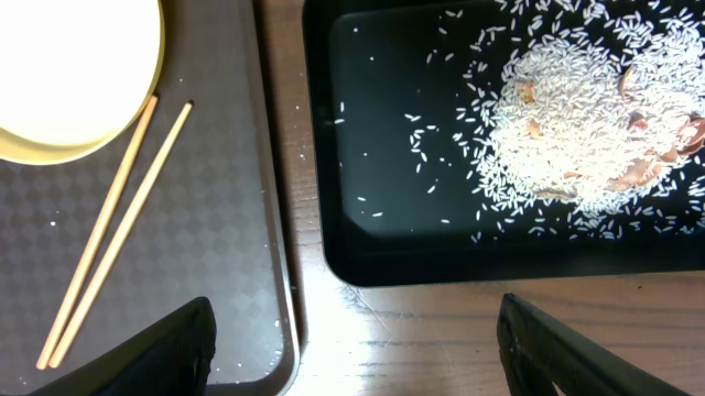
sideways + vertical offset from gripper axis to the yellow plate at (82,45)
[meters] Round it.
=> 0.19m to the left; 0.06m up
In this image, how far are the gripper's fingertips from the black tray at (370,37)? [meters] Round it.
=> 0.20m
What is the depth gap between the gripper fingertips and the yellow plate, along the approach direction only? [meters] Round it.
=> 0.20m
